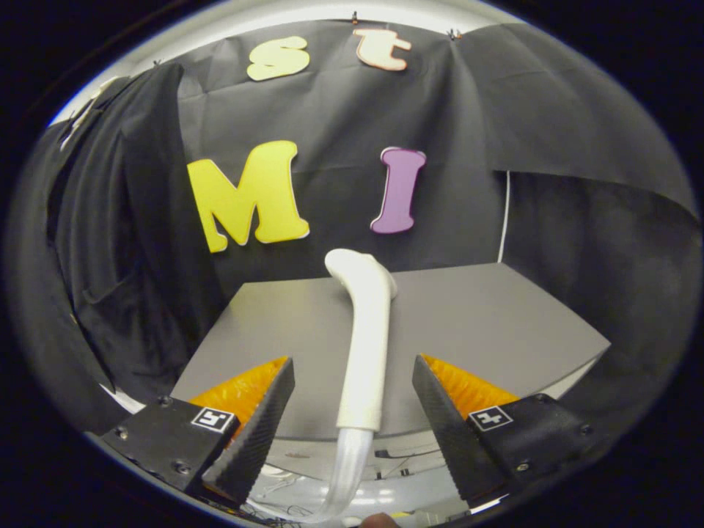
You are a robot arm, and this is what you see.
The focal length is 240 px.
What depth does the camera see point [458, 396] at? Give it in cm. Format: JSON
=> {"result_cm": 8.7}
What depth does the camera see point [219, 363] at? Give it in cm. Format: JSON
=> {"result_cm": 21.1}
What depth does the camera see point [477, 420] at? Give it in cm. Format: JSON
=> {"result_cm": 5.9}
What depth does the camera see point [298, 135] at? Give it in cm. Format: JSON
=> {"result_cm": 52.6}
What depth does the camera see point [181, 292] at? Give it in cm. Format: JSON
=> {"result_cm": 23.3}
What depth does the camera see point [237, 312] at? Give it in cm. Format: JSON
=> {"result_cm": 32.0}
